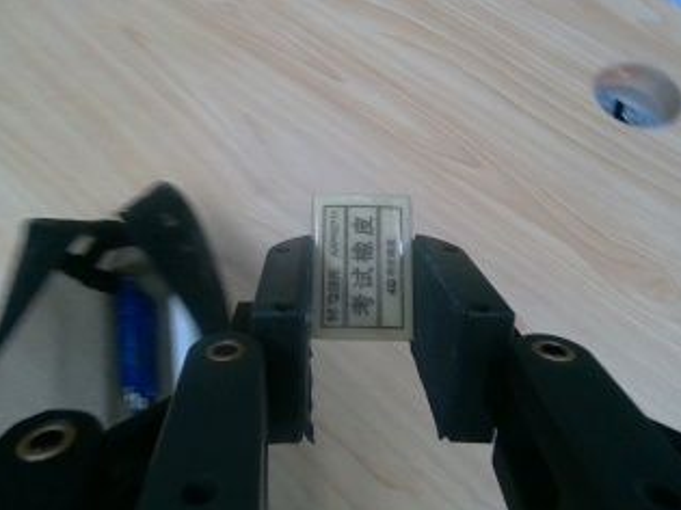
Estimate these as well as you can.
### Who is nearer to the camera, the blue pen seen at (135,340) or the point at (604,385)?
the point at (604,385)

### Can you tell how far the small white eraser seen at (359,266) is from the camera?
roughly 106 millimetres

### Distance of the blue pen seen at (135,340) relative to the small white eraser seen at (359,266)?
roughly 154 millimetres

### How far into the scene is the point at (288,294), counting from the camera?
roughly 80 millimetres

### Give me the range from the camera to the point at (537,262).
roughly 240 millimetres

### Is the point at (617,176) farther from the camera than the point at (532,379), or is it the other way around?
the point at (617,176)

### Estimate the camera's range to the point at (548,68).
roughly 295 millimetres

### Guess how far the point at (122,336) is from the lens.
roughly 217 millimetres

